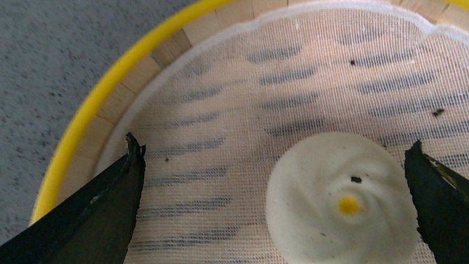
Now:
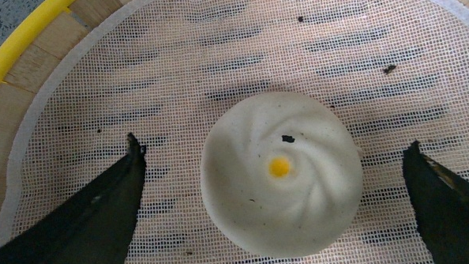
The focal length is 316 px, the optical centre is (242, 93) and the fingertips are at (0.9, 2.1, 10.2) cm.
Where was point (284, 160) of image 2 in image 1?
[353, 199]
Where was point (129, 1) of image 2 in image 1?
[199, 44]
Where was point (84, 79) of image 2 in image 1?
[155, 112]
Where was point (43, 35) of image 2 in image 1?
[129, 74]
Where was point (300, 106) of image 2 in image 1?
[362, 148]
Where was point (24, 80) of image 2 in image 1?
[109, 113]
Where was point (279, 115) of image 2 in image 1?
[345, 156]
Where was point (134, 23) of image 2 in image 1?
[200, 62]
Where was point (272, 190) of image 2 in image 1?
[342, 226]
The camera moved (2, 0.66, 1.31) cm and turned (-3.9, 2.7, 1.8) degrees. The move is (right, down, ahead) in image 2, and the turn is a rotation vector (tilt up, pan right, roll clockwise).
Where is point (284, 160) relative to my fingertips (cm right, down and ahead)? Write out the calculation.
In image 1: (353, 199)
Lens distortion: small
Corrected for the turn = (353, 199) rotated by (3.9, -2.7, -1.8) degrees = (337, 171)
Shift in x = 337 - 284 = 53 px
Pixels from centre = 337 - 242 = 95 px
Depth = (focal length × move right - pixels from centre × move ahead) / shift = (316 × 2 - 95 × 1.31) / 53 = (632 - 124.45) / 53 = 507.55 / 53 = 9.6 cm
Right of the camera = (x - centre x) × depth / focal length = (284 - 242) × 9.6 / 316 = 1.3 cm
Down from the camera = (y - centre y) × depth / focal length = (160 - 93) × 9.6 / 316 = 2.0 cm
Offset = (right, down, depth) - fingertips = (1.3, 2.0, 9.6) - (0.9, 2.1, 10.2) = (0.4, -0.1, -0.6) cm
Between the fingers? yes
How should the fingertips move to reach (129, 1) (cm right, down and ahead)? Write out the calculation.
In image 1: (199, 44)
Lens distortion: small
Corrected for the turn = (199, 44) rotated by (3.9, -2.7, -1.8) degrees = (181, 23)
Shift in x = 181 - 129 = 52 px
Pixels from centre = 181 - 242 = -61 px
Depth = (focal length × move right - pixels from centre × move ahead) / shift = (316 × 2 - (-61) × 1.31) / 52 = (632 - (-79.91)) / 52 = 711.91 / 52 = 13.7 cm
Right of the camera = (x - centre x) × depth / focal length = (129 - 242) × 13.7 / 316 = -4.9 cm
Down from the camera = (y - centre y) × depth / focal length = (1 - 93) × 13.7 / 316 = -4.0 cm
Offset = (right, down, depth) - fingertips = (-4.9, -4.0, 13.7) - (0.9, 2.1, 10.2) = (-5.8, -6.1, 3.5) cm
Between the fingers? no
